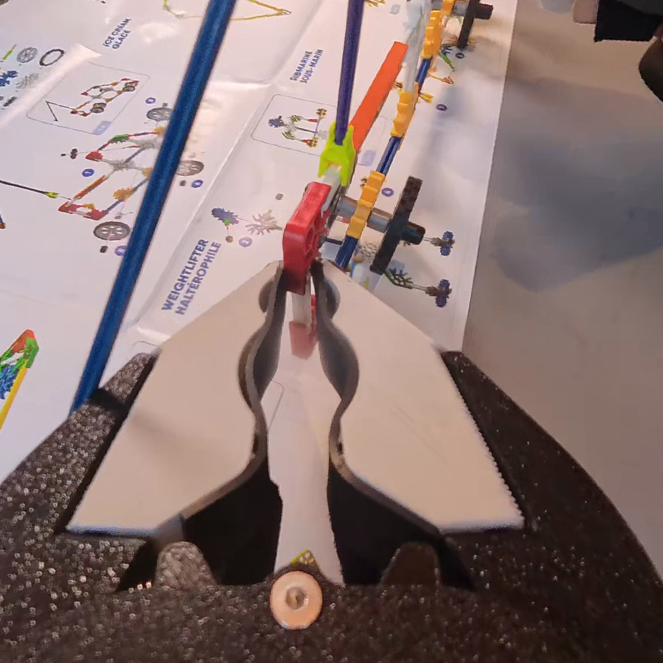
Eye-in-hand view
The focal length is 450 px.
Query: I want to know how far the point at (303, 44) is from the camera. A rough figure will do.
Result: About 12 inches from the camera.
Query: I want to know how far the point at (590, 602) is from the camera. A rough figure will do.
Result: About 2 inches from the camera.
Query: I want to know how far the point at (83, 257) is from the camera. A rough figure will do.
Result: About 9 inches from the camera.
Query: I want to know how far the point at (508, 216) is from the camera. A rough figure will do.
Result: About 10 inches from the camera.
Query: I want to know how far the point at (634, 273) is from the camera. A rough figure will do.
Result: About 9 inches from the camera.
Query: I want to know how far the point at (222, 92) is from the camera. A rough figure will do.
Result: About 11 inches from the camera.
